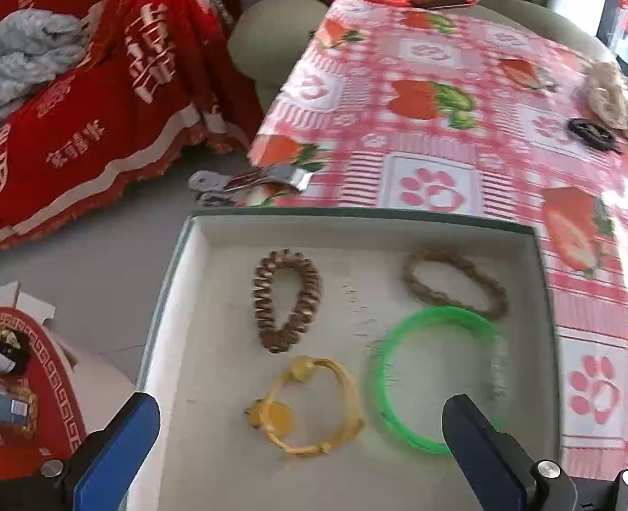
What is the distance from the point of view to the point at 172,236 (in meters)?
0.94

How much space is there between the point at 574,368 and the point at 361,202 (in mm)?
183

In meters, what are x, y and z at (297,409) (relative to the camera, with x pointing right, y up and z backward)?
(-0.008, -0.078, -0.161)

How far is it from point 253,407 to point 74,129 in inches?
38.35

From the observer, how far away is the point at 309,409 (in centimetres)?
16.1

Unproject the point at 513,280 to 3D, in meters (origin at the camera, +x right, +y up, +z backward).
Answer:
(0.123, -0.012, -0.184)

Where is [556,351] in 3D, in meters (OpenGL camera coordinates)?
(0.122, -0.044, -0.134)

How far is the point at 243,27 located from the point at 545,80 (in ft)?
1.90

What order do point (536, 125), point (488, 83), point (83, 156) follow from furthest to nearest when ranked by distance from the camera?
point (83, 156), point (488, 83), point (536, 125)

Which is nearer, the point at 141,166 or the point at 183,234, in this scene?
the point at 183,234

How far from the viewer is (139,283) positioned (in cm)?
87.3

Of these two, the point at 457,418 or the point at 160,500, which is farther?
the point at 160,500

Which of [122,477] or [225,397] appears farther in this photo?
[225,397]

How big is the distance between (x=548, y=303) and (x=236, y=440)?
182 millimetres

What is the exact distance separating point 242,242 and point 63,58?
4.021 ft

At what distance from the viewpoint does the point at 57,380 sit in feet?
1.30

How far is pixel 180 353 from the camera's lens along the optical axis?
0.598ft

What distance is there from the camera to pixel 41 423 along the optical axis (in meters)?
0.35

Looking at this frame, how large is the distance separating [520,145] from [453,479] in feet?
0.88

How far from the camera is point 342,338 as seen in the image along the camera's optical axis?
7.06 inches

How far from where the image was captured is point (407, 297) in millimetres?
187

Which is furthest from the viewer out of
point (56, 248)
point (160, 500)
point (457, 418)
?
point (56, 248)

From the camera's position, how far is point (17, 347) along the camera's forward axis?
393mm
